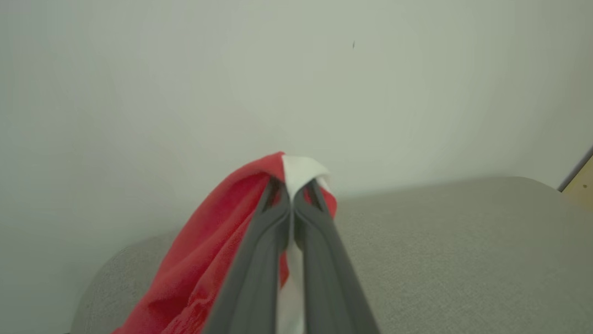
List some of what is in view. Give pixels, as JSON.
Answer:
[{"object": "red garment", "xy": [184, 301]}]

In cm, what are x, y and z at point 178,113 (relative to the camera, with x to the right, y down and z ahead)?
(-13.6, -6.2, 30.7)

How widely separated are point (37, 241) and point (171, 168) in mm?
223

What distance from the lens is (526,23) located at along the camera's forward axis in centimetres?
43.2

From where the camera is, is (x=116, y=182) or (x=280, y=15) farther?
(x=116, y=182)

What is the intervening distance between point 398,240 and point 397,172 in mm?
165

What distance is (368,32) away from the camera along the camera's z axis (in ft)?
1.056

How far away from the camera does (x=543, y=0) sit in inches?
16.74

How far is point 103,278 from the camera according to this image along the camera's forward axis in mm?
308

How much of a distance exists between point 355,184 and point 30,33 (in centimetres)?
46.7

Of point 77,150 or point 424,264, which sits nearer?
point 77,150

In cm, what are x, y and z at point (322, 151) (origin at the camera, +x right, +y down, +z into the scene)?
(4.0, -2.4, 42.2)

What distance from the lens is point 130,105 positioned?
28.2cm

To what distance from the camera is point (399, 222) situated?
424 mm

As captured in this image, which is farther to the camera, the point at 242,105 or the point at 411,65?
the point at 411,65

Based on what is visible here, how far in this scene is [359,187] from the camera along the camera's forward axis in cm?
50.6

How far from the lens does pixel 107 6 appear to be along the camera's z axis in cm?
22.0

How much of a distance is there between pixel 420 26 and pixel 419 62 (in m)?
0.050
